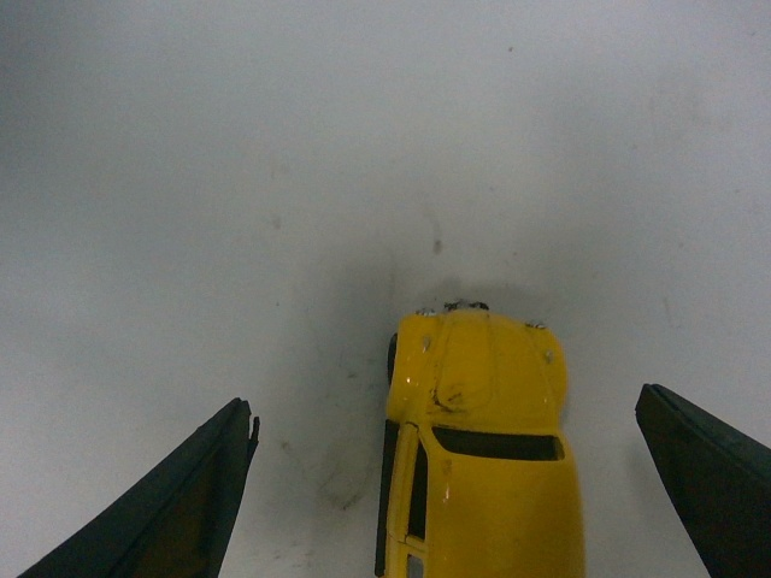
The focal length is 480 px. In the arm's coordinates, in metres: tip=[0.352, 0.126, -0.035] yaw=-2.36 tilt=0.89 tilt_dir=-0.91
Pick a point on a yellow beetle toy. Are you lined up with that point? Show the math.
Yellow beetle toy: pixel (482, 458)
Going straight down, the gripper lands at: (422, 403)
Gap right in the picture ≈ 0.009 m
Gap up in the picture ≈ -0.012 m
Picture right, in the arm's axes = (cos(yaw), sin(yaw)) = (cos(-2.36), sin(-2.36)) = (-0.710, -0.704)
Picture up, in the arm's axes = (-sin(yaw), cos(yaw)) = (0.704, -0.710)
Move = gap right × picture right + gap up × picture up = 0.009 × (-0.710, -0.704) + (-0.012) × (0.704, -0.710) = (-0.015, 0.002) m
Target = tip + move = (0.352, 0.126) + (-0.015, 0.002) = (0.337, 0.128) m
Length of the move = √((-0.015)² + 0.002²) = 0.015 m
Lined up (within 0.02 m)? 0.015 < 0.02, so yes
